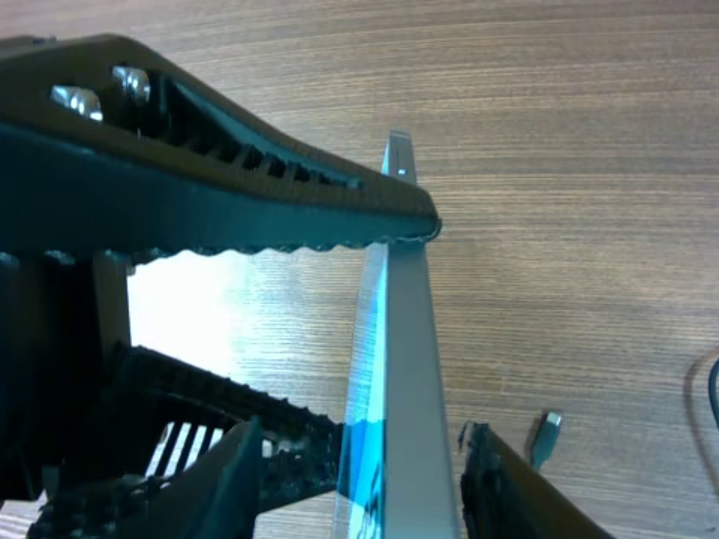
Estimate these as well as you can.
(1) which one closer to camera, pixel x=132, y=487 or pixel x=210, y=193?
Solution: Pixel x=210, y=193
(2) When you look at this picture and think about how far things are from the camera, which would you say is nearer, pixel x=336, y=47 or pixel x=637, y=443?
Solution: Pixel x=637, y=443
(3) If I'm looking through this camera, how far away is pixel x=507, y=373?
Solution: 33.0 cm
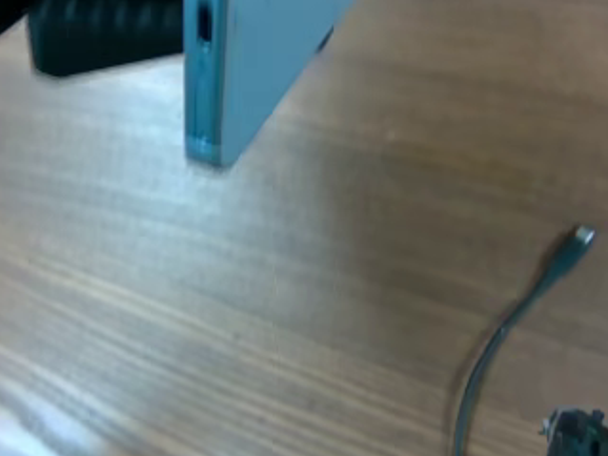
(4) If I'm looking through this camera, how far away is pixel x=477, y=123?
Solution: 37.9 cm
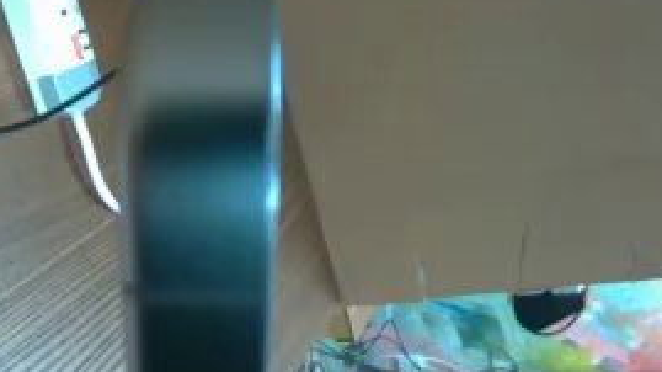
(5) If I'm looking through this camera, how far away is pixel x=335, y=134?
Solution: 94.8 cm
